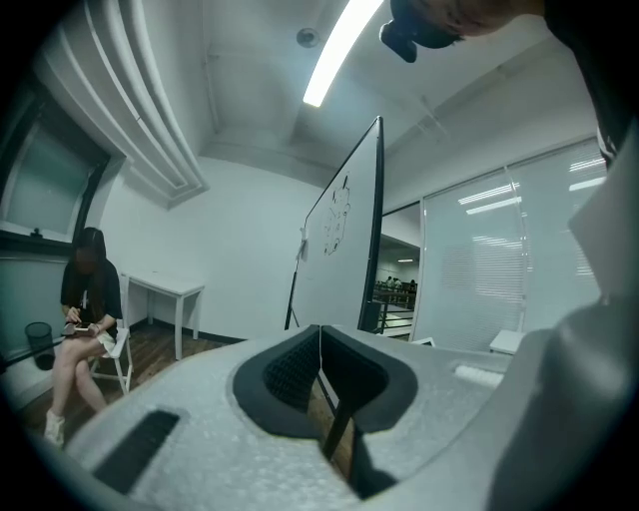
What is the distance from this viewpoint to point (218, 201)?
1.807m

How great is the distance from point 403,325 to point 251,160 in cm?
453.1

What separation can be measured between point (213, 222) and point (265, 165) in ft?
3.885

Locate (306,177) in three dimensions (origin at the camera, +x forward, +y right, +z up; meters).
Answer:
(2.339, -0.221, 1.258)

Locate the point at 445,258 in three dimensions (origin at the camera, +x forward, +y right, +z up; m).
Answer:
(1.420, 1.431, -0.069)

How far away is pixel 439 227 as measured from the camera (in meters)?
1.541

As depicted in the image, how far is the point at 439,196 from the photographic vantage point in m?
1.577

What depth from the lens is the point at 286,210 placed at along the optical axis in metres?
2.122

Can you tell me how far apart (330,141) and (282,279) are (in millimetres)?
2525

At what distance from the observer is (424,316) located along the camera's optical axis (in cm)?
147.6

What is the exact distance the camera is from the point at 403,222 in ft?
9.702

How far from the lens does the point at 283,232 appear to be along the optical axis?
6.833 feet

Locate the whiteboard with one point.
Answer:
(344, 251)

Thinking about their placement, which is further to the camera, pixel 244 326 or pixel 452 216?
pixel 244 326

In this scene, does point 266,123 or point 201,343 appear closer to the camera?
point 201,343

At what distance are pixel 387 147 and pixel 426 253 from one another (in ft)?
6.661

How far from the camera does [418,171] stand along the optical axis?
1.938 meters

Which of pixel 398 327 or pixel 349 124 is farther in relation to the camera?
pixel 398 327
